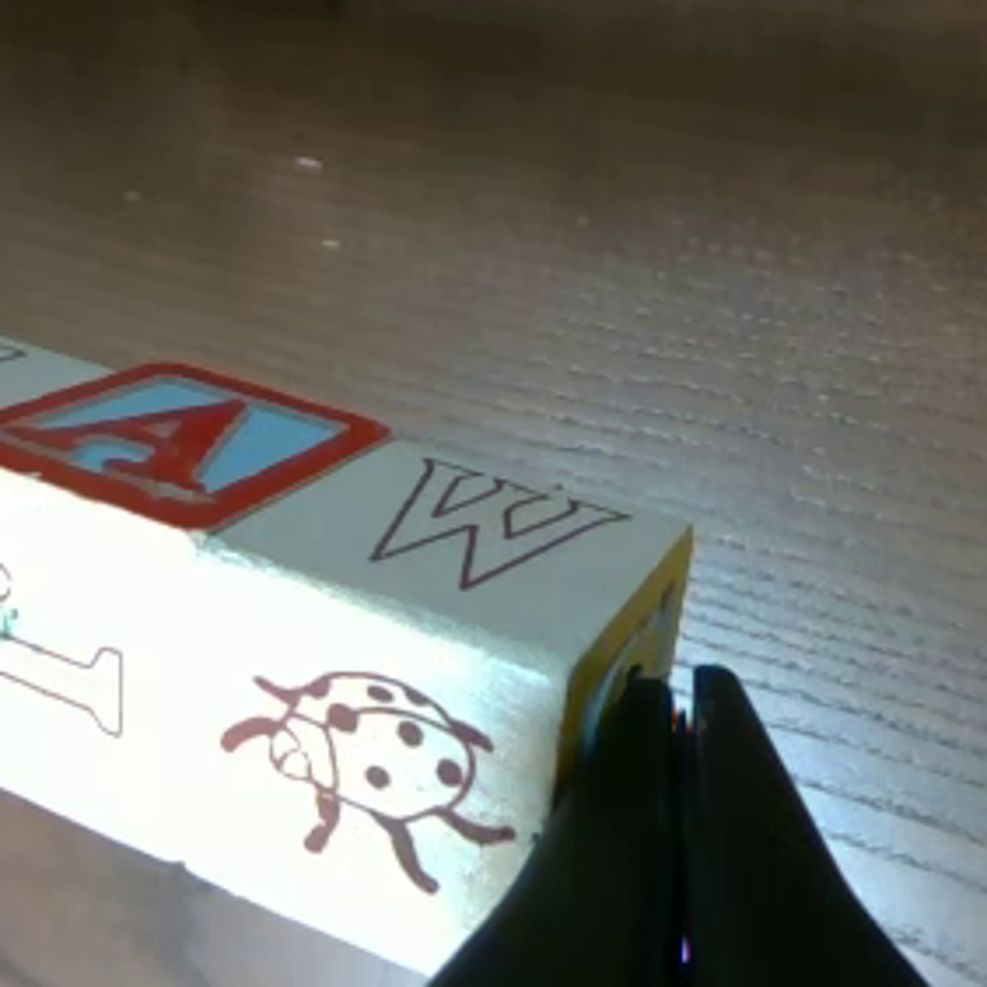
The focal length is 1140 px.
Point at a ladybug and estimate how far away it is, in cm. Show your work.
Position in the image: (365, 740)
Endpoints: (270, 717), (493, 843)
Apparent size = √((493 - 270)² + (843 - 717)²) = 256 px
Physical size ≈ 2.0 cm
Distance from the camera = focal length · physical size / apparent size = 1140 · 2.0 / 256 = 8.9 cm
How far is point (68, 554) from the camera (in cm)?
9.5
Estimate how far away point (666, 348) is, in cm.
22.0
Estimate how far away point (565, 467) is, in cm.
22.5
